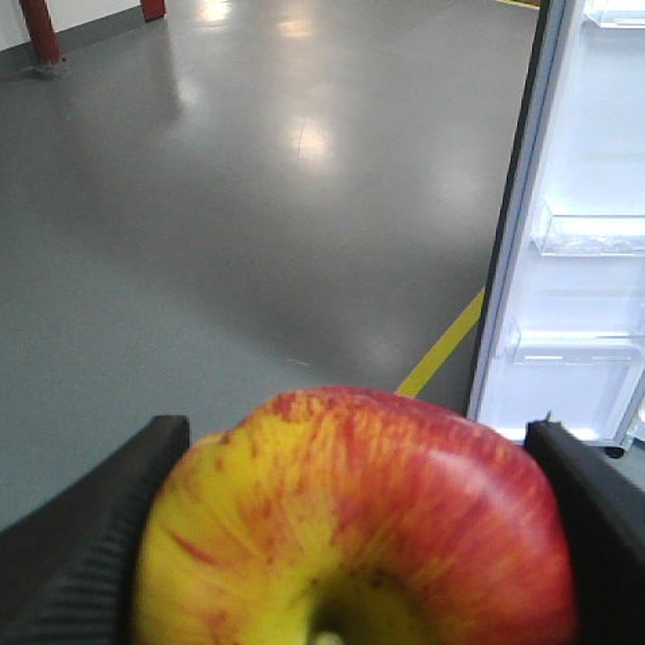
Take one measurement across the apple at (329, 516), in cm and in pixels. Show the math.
True span ≈ 5.7 cm
Opposite edges: (149, 516), (558, 516)
Apparent span = 558 - 149 = 409 px
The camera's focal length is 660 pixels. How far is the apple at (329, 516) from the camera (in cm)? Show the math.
Depth = focal length · true span / apparent span = 660 · 5.7 / 409 = 9.2 cm
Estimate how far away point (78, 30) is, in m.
3.355
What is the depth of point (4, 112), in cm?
291.1
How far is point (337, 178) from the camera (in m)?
2.565
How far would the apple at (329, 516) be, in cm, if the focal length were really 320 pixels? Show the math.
Depth = focal length · true span / apparent span = 320 · 5.7 / 409 = 4.5 cm
